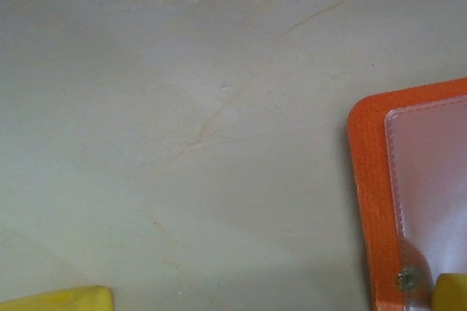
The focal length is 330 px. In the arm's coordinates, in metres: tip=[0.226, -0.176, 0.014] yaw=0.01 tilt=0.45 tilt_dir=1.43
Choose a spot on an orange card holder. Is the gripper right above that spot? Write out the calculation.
Orange card holder: at (374, 220)
Where the gripper would land: (269, 292)
Offset right in the picture ≈ 0.028 m
Offset up in the picture ≈ 0.020 m
Picture right, in the arm's axes = (cos(yaw), sin(yaw)) = (cos(0.01), sin(0.01)) = (1.000, 0.010)
Picture up, in the arm's axes = (-sin(yaw), cos(yaw)) = (-0.010, 1.000)
Move = offset right × picture right + offset up × picture up = 0.028 × (1.000, 0.010) + 0.020 × (-0.010, 1.000) = (0.028, 0.020) m
Target = tip + move = (0.226, -0.176) + (0.028, 0.020) = (0.254, -0.156) m
Distance to move = √(0.028² + 0.020²) = 0.034 m
Lined up (within 0.02 m)? 0.034 ≥ 0.02, so no
